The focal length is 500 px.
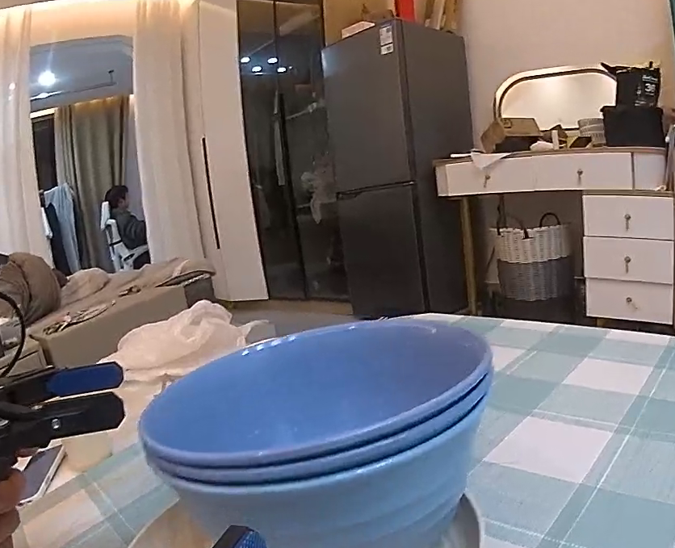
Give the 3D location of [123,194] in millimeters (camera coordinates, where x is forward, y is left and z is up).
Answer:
(4401, 2069, 847)

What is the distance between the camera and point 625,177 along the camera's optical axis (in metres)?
1.517

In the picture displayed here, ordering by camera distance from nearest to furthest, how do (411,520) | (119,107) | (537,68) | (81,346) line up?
(411,520), (81,346), (537,68), (119,107)

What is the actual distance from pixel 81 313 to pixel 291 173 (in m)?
1.714

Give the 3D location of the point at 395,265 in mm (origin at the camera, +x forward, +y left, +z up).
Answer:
(2324, -269, 37)

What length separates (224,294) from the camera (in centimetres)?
361.8

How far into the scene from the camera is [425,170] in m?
2.186

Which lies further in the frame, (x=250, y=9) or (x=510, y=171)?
(x=250, y=9)

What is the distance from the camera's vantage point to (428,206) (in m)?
2.195

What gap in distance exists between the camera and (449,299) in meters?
2.295

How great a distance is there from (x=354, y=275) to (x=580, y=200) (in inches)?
45.90

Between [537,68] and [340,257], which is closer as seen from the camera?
[537,68]

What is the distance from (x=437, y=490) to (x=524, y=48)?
7.976 ft

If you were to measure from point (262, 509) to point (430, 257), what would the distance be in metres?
2.121

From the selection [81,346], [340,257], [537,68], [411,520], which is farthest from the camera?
[340,257]

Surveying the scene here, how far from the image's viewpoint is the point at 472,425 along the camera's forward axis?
0.588 feet

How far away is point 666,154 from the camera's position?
1433 millimetres

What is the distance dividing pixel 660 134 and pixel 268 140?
2.169m

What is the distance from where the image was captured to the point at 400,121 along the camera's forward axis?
213.5cm

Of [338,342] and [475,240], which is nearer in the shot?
[338,342]

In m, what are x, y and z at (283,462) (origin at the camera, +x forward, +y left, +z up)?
(0.148, 0.019, -0.058)

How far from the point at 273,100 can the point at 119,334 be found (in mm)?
1989

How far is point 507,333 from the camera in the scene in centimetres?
60.1
